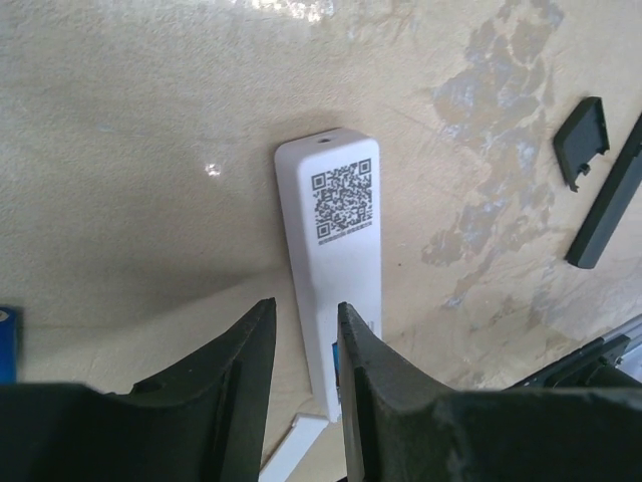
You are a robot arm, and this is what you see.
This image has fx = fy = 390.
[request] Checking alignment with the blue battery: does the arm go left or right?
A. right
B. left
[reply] B. left
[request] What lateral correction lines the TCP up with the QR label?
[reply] Right: 0.014 metres.
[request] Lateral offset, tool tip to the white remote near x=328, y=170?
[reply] Right: 0.009 metres.
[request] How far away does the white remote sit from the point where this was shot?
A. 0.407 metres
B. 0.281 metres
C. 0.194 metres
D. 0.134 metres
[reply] D. 0.134 metres
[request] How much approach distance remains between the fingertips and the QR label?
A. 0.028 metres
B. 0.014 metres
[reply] A. 0.028 metres
